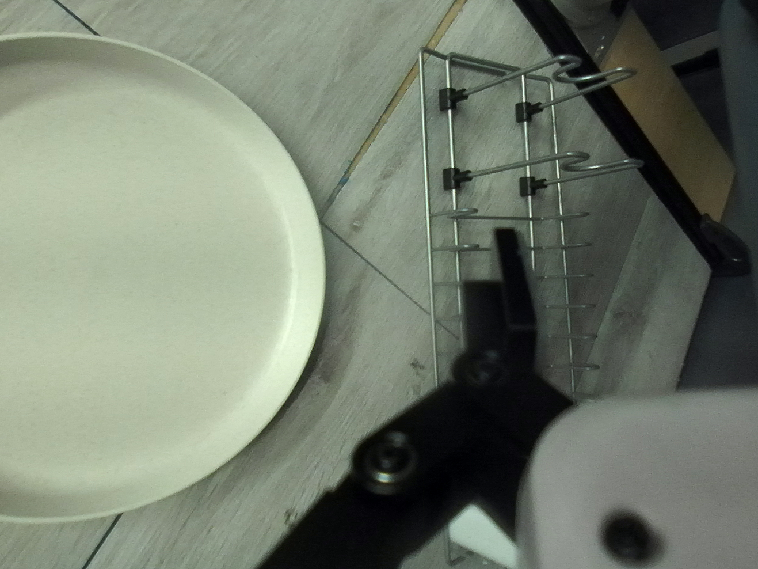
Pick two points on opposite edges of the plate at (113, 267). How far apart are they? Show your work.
True span ≈ 25.8 cm
Opposite edges: (112, 40), (112, 513)
Apparent span = 513 - 40 = 473 px
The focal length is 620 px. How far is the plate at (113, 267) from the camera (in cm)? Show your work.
Distance from the camera = focal length · true span / apparent span = 620 · 25.8 / 473 = 33.8 cm
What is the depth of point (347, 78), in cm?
46.3
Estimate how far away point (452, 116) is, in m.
0.520
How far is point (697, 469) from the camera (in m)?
0.074
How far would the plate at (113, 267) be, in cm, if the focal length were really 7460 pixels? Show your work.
Distance from the camera = focal length · true span / apparent span = 7460 · 25.8 / 473 = 406.9 cm
